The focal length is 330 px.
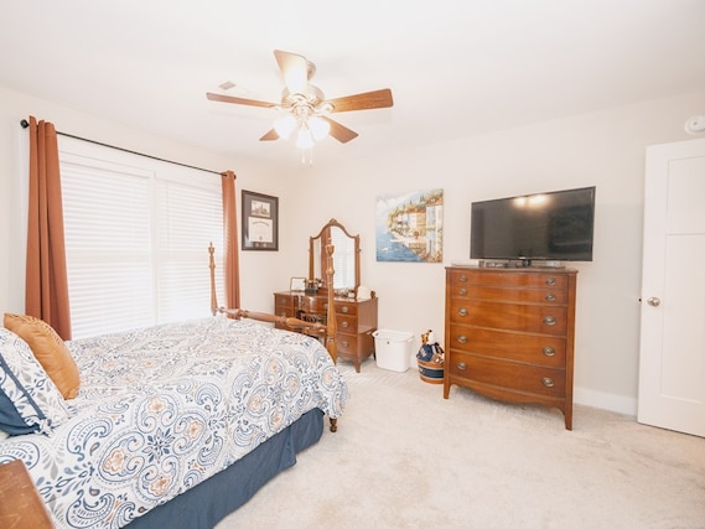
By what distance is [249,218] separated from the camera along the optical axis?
13.5ft

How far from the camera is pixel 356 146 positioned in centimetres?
362

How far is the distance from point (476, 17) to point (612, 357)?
284 centimetres

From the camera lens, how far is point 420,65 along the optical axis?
207 centimetres

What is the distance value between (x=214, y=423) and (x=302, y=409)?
644 millimetres

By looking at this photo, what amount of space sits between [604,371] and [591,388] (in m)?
0.19

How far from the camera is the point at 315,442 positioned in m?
2.23

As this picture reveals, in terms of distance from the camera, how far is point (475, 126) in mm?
3142

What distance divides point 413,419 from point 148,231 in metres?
2.99

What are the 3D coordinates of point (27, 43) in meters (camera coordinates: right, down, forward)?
(-1.87, -1.27, 1.77)

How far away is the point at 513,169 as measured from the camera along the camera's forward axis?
3.22 meters

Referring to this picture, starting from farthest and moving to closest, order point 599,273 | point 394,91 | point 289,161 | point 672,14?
point 289,161 > point 599,273 > point 394,91 > point 672,14

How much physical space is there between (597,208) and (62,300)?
173 inches

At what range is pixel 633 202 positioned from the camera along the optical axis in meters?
2.76

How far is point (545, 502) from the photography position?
1.80 metres

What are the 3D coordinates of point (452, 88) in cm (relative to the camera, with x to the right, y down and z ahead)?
(71, -127, 238)

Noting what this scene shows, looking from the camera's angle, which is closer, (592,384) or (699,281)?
(699,281)

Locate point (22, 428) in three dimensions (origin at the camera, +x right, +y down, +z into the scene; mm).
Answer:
(-1162, 576, 1087)

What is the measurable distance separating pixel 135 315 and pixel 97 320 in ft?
1.05

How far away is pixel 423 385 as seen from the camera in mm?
3309

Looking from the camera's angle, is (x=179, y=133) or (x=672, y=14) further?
(x=179, y=133)

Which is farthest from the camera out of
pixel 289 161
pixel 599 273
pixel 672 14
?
pixel 289 161
